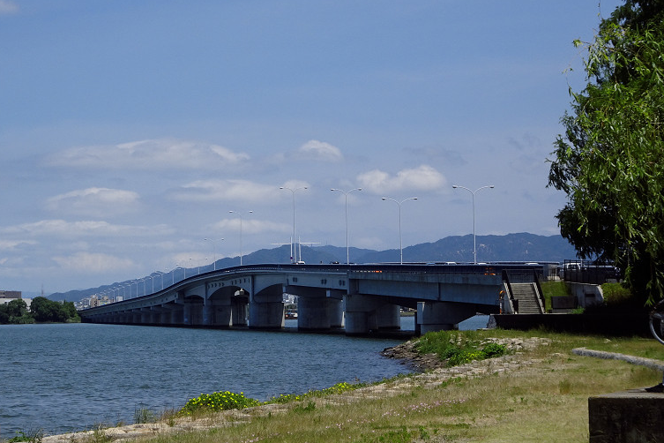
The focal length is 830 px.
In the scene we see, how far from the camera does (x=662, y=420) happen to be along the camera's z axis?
1301 cm

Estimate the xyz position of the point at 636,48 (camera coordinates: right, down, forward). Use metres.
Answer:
(8.71, -4.93, 23.79)

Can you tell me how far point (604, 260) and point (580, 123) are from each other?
127 ft

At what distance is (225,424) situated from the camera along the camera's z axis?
2240 cm

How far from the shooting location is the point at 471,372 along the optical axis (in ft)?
113

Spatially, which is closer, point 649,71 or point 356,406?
point 649,71

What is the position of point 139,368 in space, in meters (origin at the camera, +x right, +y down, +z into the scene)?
(-14.76, 11.28, 63.80)

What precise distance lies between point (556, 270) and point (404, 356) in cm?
1835

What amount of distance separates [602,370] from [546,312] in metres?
34.6

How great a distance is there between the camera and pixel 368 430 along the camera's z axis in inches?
735

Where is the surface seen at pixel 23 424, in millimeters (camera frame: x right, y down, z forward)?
(-12292, 8096, 33083)

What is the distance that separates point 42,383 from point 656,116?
45352 mm

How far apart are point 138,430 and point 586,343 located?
89.9ft

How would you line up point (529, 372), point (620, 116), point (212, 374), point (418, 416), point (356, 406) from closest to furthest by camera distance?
point (620, 116)
point (418, 416)
point (356, 406)
point (529, 372)
point (212, 374)

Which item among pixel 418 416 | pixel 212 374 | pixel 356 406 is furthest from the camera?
pixel 212 374

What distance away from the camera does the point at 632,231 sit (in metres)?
17.4

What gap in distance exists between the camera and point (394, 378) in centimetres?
3833

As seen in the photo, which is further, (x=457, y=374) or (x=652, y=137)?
(x=457, y=374)

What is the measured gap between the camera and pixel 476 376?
32.4 metres

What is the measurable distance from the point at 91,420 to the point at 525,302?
40862 millimetres

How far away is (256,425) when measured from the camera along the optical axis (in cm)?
2077

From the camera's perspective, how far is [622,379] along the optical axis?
984 inches

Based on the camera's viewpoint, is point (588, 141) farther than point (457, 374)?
No
